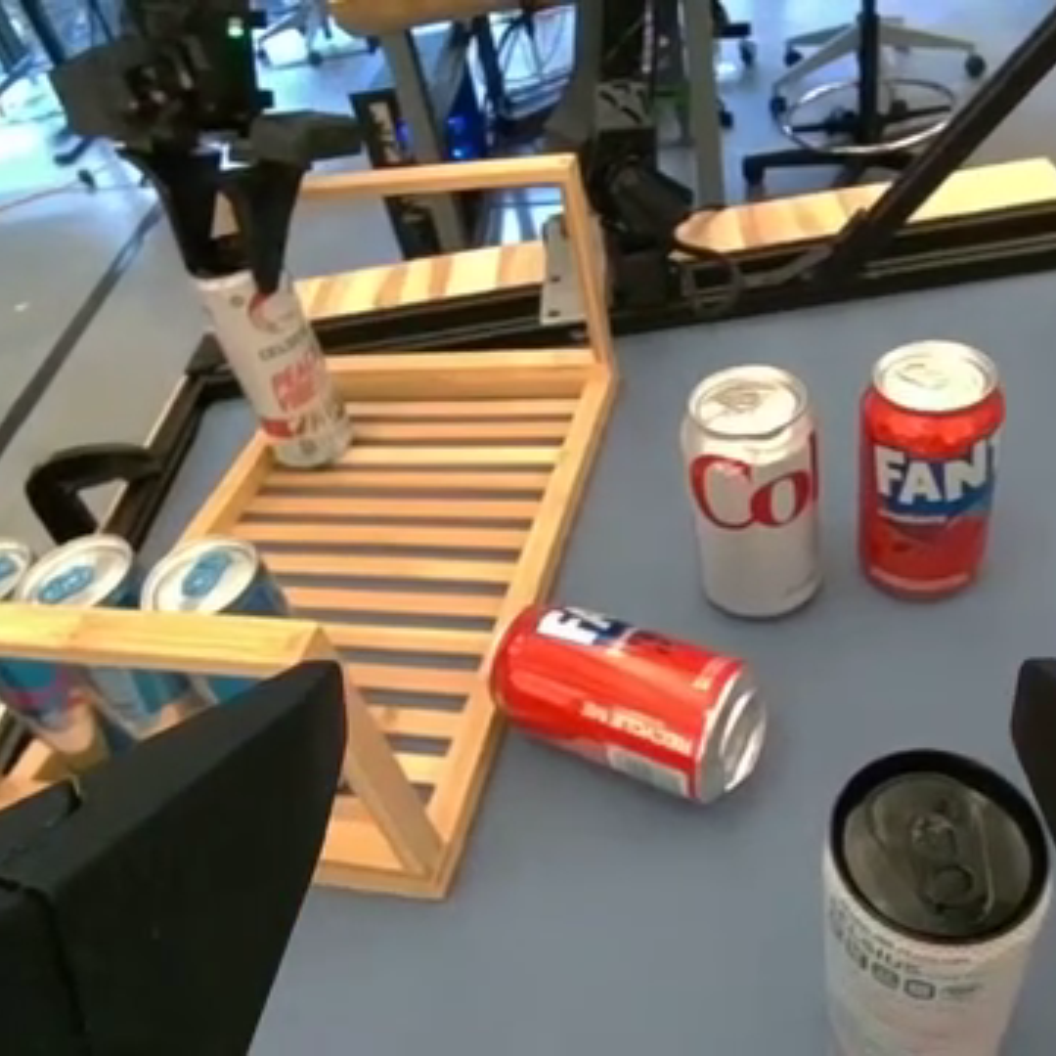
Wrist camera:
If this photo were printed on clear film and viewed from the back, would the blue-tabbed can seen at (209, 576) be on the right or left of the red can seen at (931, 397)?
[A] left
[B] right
[B]
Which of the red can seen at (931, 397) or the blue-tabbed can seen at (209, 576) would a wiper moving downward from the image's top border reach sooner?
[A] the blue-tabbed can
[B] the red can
[B]
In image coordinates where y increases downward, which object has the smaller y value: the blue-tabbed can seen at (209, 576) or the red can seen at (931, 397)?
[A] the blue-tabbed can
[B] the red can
[B]
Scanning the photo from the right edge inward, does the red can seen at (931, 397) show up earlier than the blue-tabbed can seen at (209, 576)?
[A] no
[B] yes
[B]
